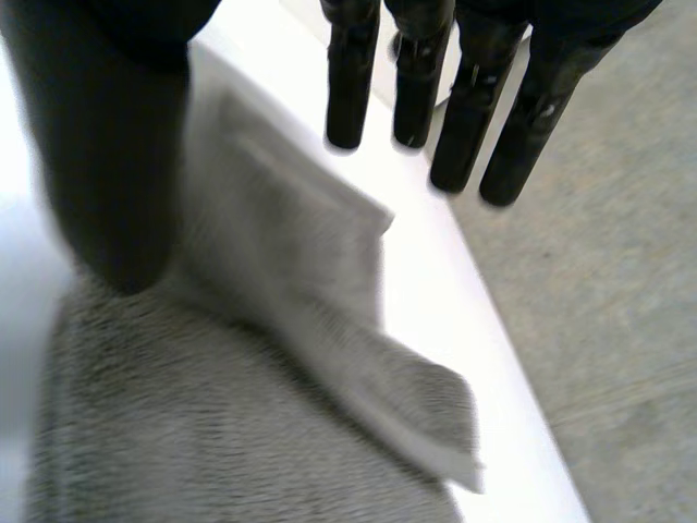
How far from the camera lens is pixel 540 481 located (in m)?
0.468

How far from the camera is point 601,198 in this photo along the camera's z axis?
59.3 cm

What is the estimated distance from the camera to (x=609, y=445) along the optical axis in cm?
51.4

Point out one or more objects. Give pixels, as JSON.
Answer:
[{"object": "towel", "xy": [219, 414]}]

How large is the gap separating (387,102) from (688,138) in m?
0.464

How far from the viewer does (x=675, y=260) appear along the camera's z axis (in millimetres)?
521

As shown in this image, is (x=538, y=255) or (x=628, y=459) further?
(x=538, y=255)

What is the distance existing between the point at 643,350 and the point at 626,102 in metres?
0.347

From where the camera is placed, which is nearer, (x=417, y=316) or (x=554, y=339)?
(x=417, y=316)

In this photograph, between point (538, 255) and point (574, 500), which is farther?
point (538, 255)

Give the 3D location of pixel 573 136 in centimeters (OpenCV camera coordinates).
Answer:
(34.5, -18.3, 64.2)

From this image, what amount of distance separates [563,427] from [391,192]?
1.248ft

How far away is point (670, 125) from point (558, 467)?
0.466 metres

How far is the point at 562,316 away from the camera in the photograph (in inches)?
23.04

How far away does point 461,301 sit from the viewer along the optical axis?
1.860ft

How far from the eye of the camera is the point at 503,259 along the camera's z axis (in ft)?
2.165

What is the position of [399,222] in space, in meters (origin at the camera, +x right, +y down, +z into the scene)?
(0.070, -0.045, 0.554)

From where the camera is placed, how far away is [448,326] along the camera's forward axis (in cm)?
50.2
